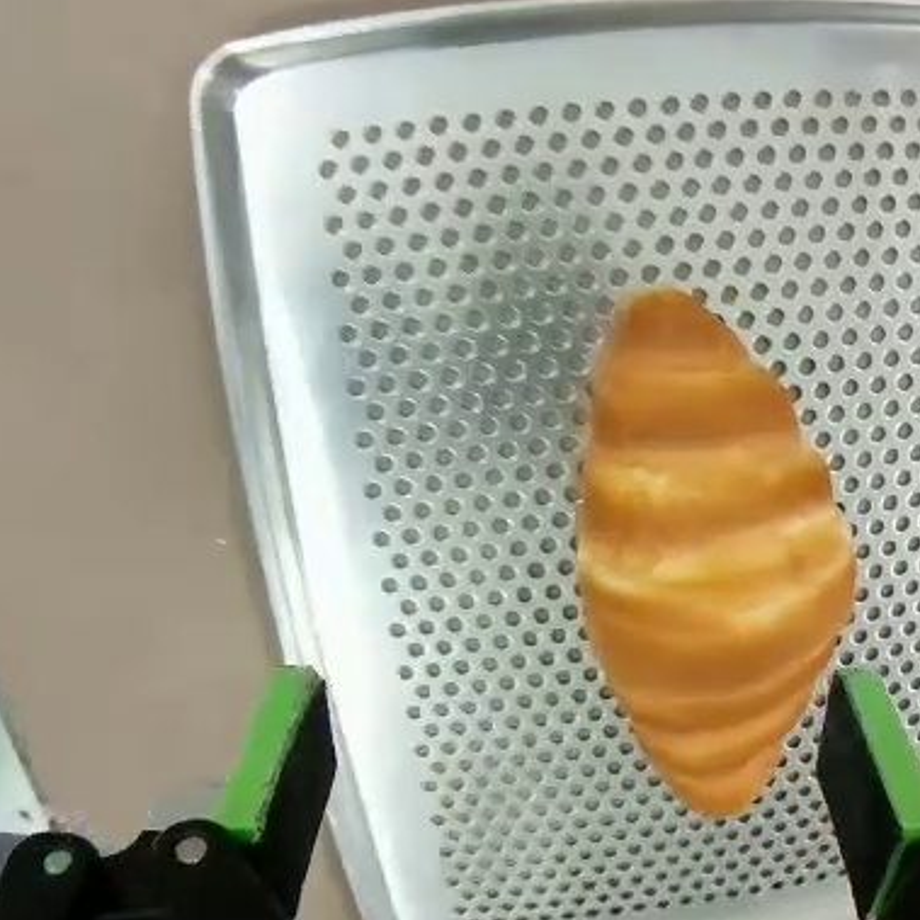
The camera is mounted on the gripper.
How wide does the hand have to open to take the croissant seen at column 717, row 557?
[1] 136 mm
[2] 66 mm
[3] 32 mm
2
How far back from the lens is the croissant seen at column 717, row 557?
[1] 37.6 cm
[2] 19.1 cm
2
